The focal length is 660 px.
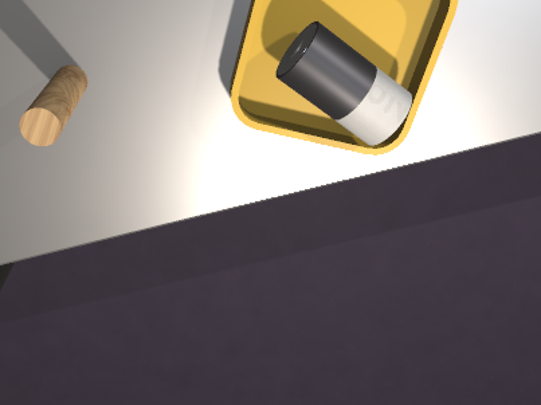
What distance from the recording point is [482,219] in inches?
55.27

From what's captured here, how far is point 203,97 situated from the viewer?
348mm

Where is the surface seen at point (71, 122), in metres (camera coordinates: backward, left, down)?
(-0.346, 0.107, -0.043)

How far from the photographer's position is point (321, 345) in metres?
1.508

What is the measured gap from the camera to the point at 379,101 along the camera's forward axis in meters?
0.322

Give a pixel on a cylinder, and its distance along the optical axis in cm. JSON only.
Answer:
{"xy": [54, 106], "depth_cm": 27.4}

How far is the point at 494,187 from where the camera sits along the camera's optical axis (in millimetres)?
1374

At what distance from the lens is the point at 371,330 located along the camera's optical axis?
1502mm

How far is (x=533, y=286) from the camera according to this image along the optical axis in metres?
1.490

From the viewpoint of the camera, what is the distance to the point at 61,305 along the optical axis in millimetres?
1397

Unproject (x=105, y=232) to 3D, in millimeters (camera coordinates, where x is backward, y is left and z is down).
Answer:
(-377, 97, 18)

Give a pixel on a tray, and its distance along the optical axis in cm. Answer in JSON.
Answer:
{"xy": [353, 6], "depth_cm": 33.3}

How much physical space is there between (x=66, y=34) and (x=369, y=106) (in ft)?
0.513

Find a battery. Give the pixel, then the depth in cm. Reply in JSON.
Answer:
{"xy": [344, 85], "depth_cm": 31.6}
